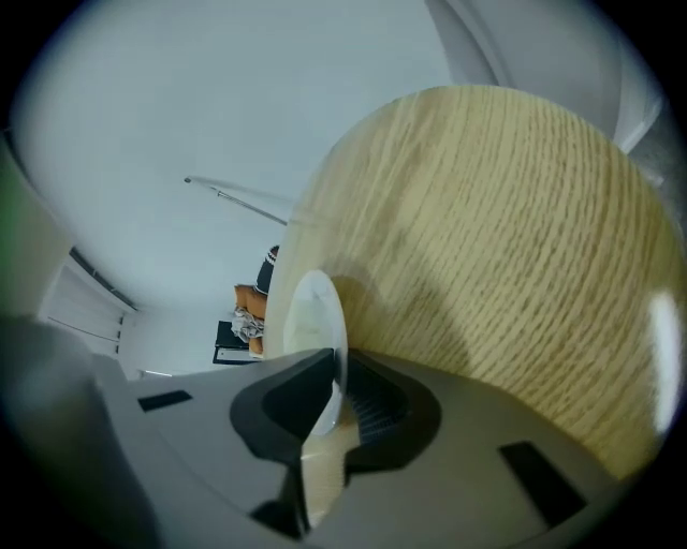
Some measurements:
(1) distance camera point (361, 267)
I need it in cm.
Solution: 12.2
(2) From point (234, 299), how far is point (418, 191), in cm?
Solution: 214.0
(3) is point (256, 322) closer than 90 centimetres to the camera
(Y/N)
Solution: N
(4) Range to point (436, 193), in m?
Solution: 0.077
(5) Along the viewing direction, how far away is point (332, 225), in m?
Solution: 0.179
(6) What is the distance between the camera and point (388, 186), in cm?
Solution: 11.3
